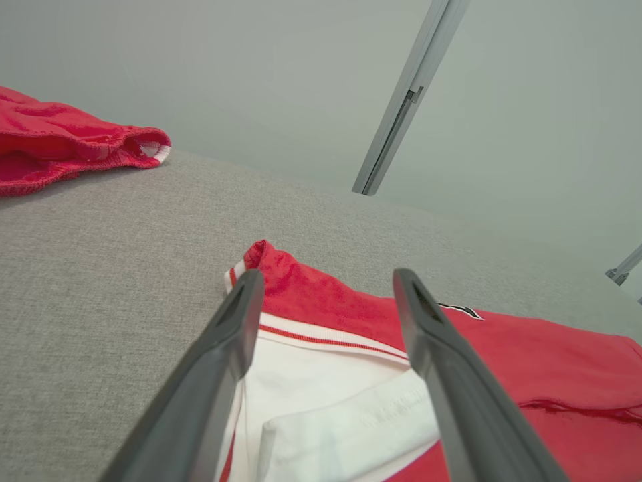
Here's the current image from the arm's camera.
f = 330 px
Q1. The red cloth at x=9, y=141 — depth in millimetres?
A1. 241 mm.

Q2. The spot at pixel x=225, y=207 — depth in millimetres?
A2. 323 mm.

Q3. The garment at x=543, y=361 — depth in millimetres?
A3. 262 mm.

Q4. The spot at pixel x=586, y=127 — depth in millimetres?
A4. 776 mm.

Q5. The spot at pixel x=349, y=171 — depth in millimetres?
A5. 775 mm.

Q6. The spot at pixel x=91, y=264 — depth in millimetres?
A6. 218 mm.

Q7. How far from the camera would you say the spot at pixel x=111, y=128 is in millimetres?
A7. 333 mm.

